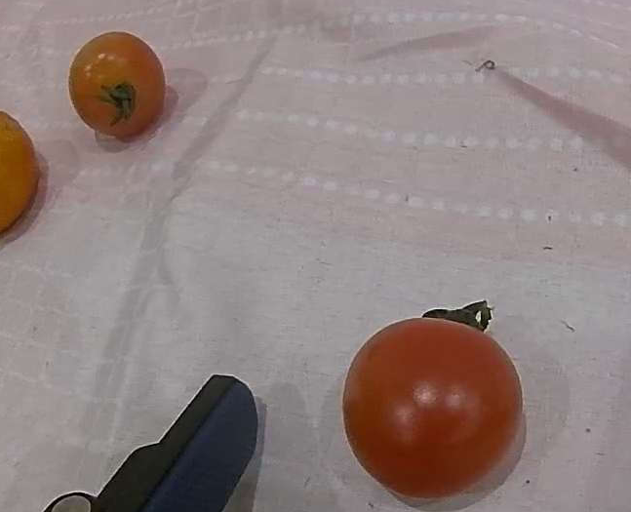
How far into the scene is the spot at pixel (x=269, y=40), counting from the camera, in metres? Roughly 0.182 m.
Let me check the distance from the spot at pixel (x=164, y=275) to the spot at pixel (x=537, y=81). Answer in metres. Roughly 0.104 m.
is the spot at pixel (x=360, y=70) more distant from the lens than the spot at pixel (x=448, y=201)
(yes/no) Yes.
